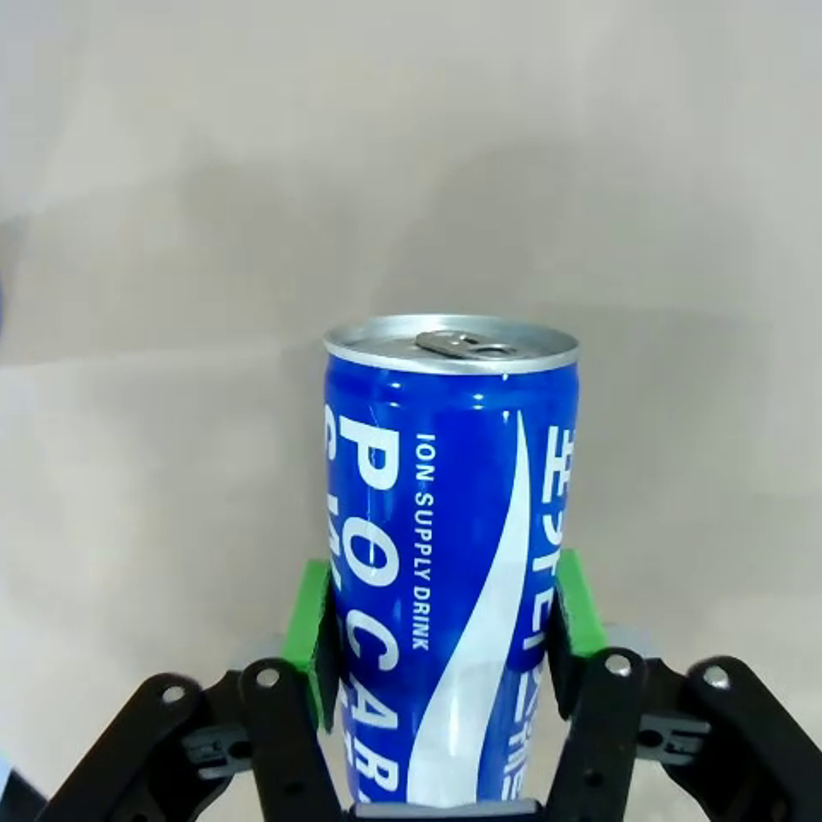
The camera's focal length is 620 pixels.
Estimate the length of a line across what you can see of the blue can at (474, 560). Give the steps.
Real size ≈ 4.5 cm
Edges: (333, 560), (557, 560)
Apparent size = 557 - 333 = 224 px
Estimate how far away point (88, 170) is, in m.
0.169
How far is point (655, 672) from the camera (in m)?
0.104
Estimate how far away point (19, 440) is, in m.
0.194
